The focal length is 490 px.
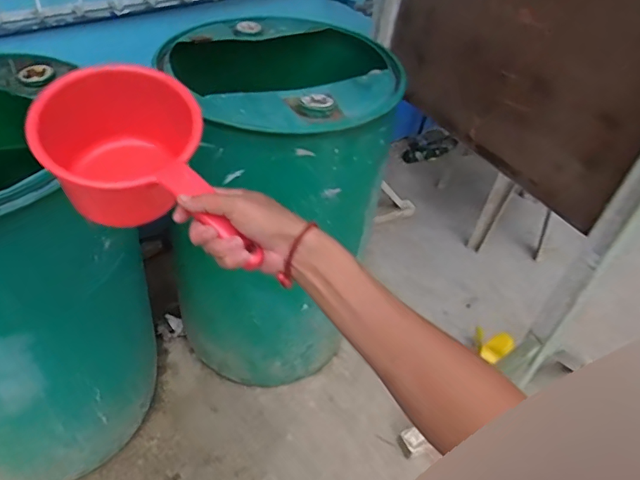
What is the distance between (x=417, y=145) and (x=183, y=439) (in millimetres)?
1950

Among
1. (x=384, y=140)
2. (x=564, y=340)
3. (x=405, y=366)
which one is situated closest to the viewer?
(x=405, y=366)

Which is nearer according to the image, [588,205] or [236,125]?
[236,125]

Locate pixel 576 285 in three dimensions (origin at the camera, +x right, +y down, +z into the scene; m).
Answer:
(0.602, 0.101, 1.249)

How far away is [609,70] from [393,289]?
1120mm

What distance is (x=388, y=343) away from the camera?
1.391 feet

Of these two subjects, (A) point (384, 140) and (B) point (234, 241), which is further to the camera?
(A) point (384, 140)

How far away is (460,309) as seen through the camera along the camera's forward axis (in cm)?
192.7

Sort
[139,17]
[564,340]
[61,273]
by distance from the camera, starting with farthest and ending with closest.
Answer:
[564,340] > [139,17] > [61,273]

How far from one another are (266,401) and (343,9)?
1298 mm

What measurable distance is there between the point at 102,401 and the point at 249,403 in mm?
492

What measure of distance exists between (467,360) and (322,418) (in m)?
1.158

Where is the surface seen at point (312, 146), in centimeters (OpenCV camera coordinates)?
(-1.7, -18.1, 93.1)

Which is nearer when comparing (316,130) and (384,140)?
(316,130)

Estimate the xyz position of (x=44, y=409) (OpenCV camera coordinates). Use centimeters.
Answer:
(-59.6, 36.4, 102.8)

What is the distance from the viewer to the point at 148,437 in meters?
1.420

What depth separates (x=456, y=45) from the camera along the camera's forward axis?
1.330 m

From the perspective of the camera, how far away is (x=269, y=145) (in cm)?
91.3

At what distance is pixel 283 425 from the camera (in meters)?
1.478

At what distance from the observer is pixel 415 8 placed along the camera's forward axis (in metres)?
1.383

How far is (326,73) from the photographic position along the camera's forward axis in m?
1.267

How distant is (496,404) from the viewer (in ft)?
1.353

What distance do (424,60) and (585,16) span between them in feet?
1.572
